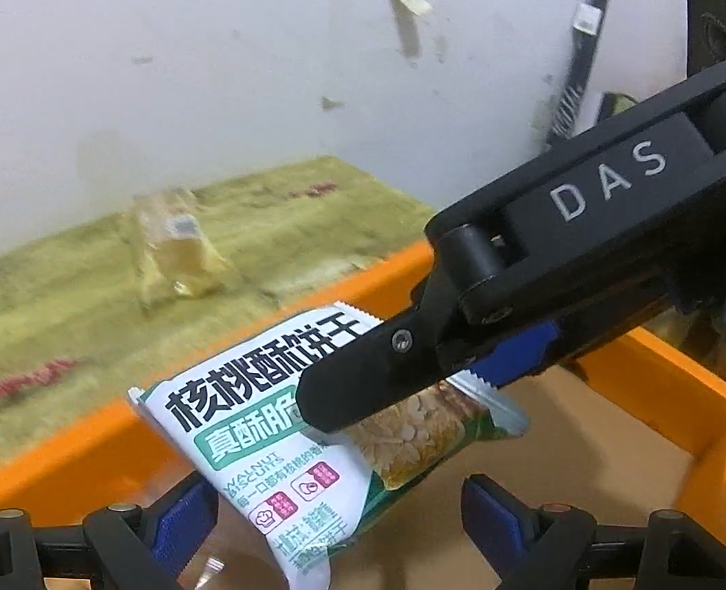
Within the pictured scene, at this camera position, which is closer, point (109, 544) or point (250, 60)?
point (109, 544)

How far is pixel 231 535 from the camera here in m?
0.192

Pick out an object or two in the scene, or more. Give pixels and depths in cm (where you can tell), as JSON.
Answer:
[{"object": "white-and-green walnut biscuit packet", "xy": [271, 452]}, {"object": "open orange box", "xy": [78, 452], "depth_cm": 17.5}]

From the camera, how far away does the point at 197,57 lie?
455 millimetres

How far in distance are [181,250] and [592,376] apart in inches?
11.10

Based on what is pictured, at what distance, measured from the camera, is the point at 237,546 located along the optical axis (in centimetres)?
18.8

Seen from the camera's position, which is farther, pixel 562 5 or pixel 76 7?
pixel 562 5

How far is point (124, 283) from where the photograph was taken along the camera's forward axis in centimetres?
33.1

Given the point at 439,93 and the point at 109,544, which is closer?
the point at 109,544

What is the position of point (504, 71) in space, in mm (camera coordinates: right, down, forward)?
(228, -366, 764)

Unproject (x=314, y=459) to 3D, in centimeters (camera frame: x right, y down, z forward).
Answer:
(-1.3, 4.5, 13.6)

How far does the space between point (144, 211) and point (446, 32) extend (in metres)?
0.495

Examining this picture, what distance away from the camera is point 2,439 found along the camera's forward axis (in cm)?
21.4

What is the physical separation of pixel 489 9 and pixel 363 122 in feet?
0.920

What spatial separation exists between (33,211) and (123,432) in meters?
0.340

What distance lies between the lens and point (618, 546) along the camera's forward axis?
0.270 ft

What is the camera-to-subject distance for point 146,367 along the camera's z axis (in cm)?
26.9

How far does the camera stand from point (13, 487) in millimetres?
154
